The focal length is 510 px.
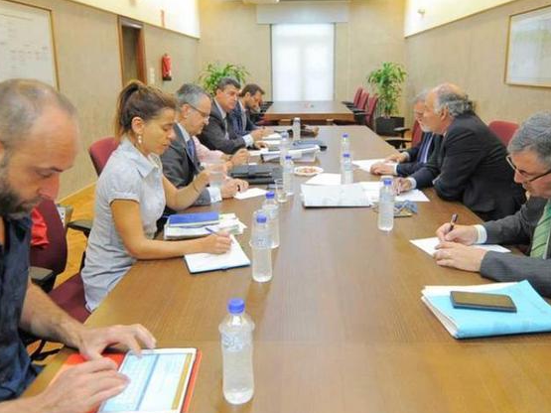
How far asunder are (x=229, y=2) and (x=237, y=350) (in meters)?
10.8

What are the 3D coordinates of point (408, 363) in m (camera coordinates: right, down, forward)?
(0.28, 0.34, 1.11)

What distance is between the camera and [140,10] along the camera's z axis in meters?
7.07

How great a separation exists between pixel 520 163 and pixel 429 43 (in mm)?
7962

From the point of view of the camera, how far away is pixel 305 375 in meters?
1.07

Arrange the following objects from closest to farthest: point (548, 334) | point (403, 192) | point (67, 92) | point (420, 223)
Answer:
point (548, 334), point (420, 223), point (403, 192), point (67, 92)

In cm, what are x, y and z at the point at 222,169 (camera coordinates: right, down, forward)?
(-28, -19, 265)

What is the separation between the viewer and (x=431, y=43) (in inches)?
343

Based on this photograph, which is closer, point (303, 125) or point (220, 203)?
point (220, 203)

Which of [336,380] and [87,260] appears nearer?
[336,380]

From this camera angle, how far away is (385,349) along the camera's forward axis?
116cm

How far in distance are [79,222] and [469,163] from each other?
1.92 m

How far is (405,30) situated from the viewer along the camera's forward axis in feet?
35.0

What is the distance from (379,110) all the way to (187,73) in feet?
13.3

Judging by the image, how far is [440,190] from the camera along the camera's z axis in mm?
2558

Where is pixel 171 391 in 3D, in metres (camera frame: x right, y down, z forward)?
(-0.21, 0.37, 1.01)

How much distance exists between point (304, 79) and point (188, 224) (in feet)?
32.2

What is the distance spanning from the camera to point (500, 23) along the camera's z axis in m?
5.65

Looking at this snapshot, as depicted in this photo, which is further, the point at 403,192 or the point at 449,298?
the point at 403,192

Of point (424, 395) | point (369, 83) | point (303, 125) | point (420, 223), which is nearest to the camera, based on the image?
point (424, 395)

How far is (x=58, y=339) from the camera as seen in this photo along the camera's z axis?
1258 mm

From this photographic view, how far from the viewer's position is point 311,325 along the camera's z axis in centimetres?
128

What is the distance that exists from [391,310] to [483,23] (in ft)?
19.2
